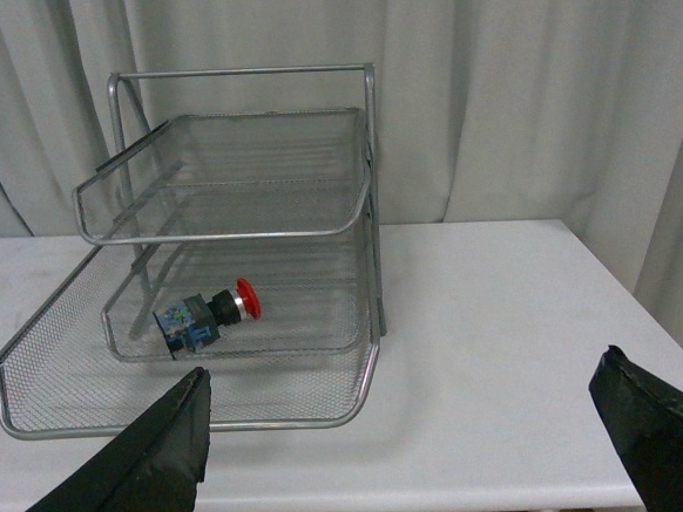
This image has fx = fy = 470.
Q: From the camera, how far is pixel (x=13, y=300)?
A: Roughly 58.9 centimetres
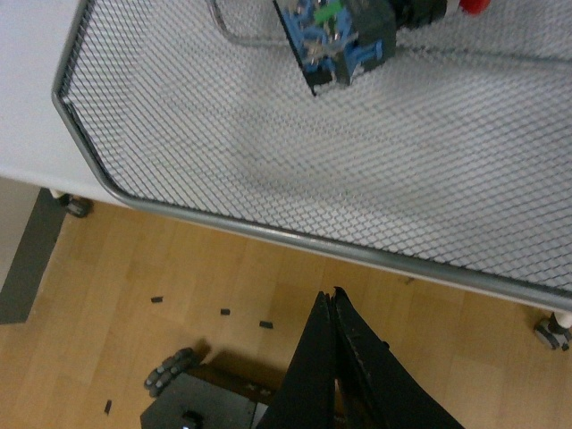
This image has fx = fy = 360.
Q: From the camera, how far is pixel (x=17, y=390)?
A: Roughly 119.5 centimetres
